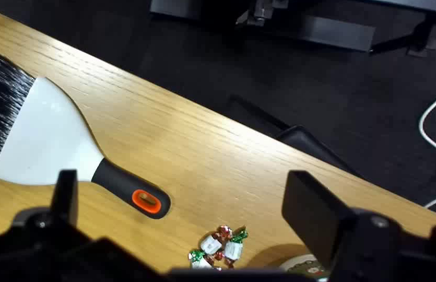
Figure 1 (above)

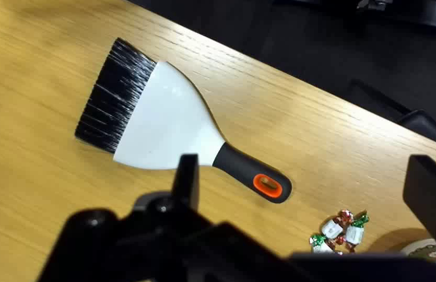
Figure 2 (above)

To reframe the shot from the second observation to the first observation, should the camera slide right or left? right
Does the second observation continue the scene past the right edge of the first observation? no
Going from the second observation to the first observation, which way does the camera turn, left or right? right
